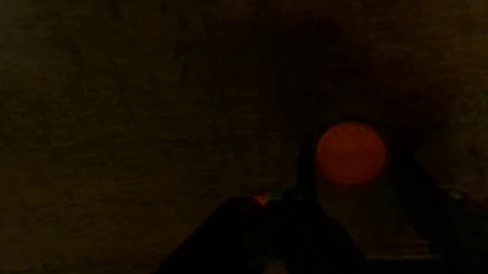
<question>Need depth of the orange disc near (351, 149) from the camera. (in mm) Number only.</question>
<answer>158</answer>
<question>Could a parallel gripper set to 16mm close around the orange disc near (351, 149)? Write 1 for yes and 0 for no.</question>
<answer>0</answer>
